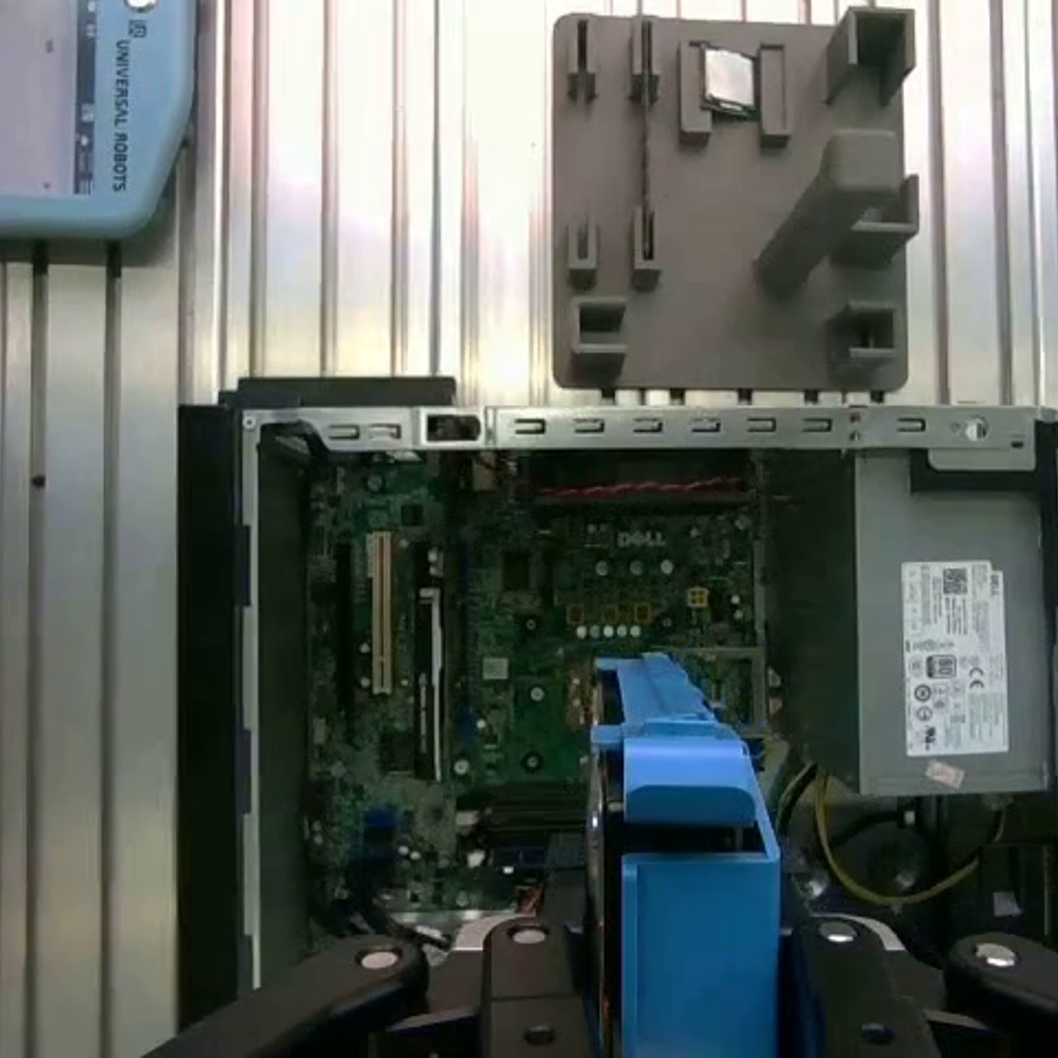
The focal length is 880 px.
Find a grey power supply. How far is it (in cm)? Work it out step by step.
Pixel: (946, 640)
Endpoints: (914, 453), (940, 794)
Size in pixels = sqrt((940 - 914)^2 + (794 - 453)^2) = 342 px
True size ≈ 13.7 cm
Depth = focal length * true size / size in pixels = 880 * 13.7 / 342 = 35.3 cm
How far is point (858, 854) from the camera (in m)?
0.492
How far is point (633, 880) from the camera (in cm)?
11.5
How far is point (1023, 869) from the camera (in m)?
0.352
